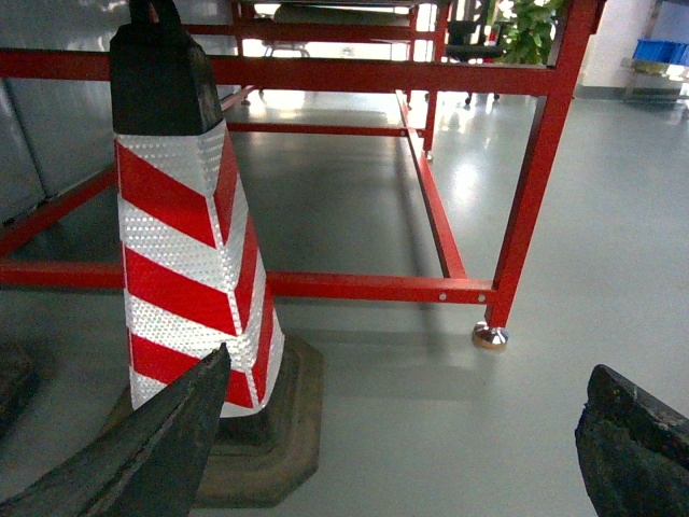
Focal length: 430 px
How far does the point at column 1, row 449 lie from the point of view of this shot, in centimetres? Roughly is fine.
69
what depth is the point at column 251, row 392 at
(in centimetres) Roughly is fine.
62
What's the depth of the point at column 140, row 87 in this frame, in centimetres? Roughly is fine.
46
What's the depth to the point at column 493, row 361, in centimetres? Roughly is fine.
90
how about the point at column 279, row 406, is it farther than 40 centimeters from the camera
yes
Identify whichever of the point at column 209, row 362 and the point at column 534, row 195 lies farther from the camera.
point at column 534, row 195
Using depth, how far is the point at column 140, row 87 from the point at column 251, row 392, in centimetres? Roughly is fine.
42
